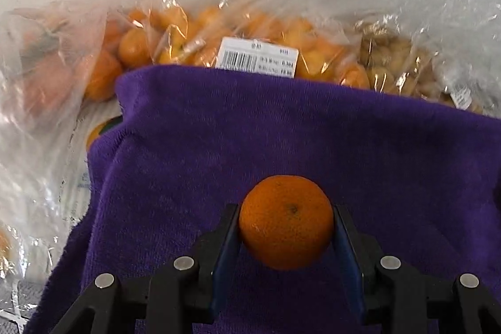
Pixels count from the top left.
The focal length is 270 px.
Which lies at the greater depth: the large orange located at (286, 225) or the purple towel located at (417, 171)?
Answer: The purple towel
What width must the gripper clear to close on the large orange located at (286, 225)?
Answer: Around 3.7 cm
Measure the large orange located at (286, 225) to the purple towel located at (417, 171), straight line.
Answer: Around 11.9 cm
